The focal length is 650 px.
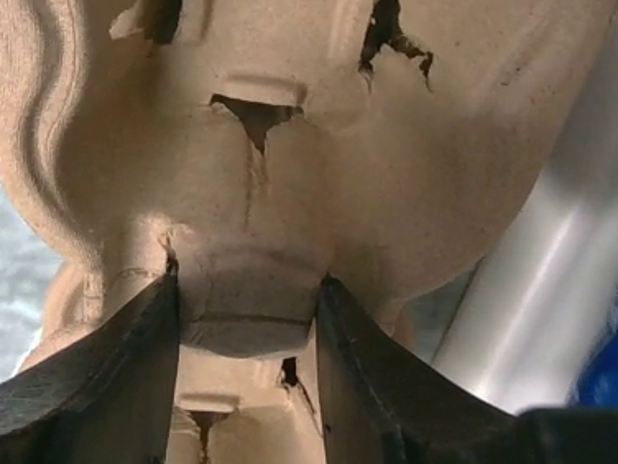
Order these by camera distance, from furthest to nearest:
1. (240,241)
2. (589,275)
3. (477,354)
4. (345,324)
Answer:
1. (477,354)
2. (589,275)
3. (240,241)
4. (345,324)

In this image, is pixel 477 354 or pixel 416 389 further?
pixel 477 354

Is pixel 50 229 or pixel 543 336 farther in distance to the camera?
pixel 543 336

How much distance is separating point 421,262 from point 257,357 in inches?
1.71

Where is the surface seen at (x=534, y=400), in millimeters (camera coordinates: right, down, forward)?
(77, 57, 226)

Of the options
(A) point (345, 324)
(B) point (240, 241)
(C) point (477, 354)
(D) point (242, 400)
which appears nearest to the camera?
(A) point (345, 324)

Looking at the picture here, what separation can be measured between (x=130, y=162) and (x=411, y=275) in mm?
64

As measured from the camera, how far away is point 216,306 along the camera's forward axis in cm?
13.9

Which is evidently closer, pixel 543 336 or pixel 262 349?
pixel 262 349

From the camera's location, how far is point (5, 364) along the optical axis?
267 mm

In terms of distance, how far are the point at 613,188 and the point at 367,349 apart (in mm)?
120

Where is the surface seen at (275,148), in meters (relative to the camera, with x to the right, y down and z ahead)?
(-0.007, -0.018, 0.141)

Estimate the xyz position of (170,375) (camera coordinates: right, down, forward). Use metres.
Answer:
(-0.028, 0.029, 0.130)

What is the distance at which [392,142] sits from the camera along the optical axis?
0.138 meters

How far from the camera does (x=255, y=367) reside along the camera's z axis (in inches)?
6.53

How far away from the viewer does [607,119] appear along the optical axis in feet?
0.591

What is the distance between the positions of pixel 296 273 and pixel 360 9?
5.6cm

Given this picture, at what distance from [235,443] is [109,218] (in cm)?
8.1

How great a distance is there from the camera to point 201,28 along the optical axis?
0.127m

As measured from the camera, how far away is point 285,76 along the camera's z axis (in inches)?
5.31

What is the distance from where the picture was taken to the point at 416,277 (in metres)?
0.142

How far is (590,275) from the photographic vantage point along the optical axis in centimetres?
19.8
